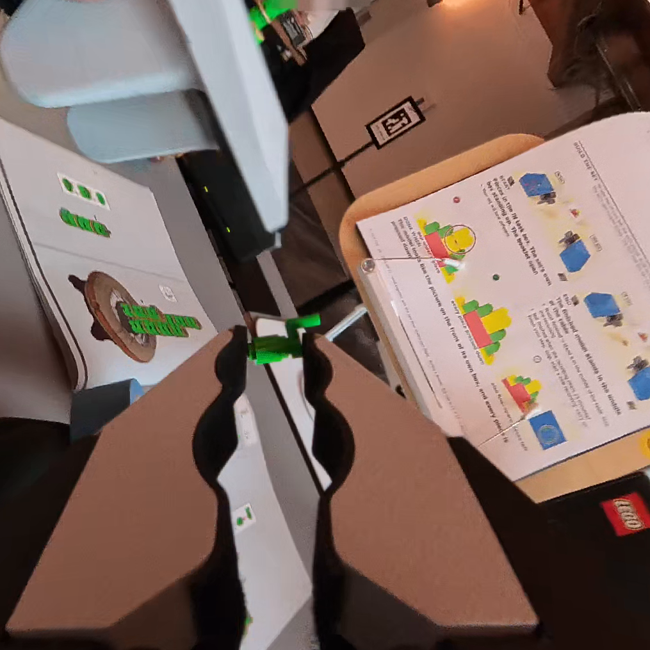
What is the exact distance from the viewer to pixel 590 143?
1.807 ft

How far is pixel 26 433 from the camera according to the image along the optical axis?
0.632 ft

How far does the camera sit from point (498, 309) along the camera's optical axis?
51.1 cm

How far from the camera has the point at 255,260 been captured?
665 mm

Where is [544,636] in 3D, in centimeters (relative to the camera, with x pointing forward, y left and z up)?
(6.2, -2.6, -3.8)

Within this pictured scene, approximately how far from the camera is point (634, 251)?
1.719 ft

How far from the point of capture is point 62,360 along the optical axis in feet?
0.925

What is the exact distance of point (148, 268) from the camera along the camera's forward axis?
0.415m

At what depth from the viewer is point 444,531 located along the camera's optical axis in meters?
0.075

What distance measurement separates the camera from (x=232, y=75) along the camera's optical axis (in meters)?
0.125

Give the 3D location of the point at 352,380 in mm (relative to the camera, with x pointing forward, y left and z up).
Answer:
(110, -5, -13)

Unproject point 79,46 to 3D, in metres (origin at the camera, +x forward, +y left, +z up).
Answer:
(0.126, 0.060, 0.065)
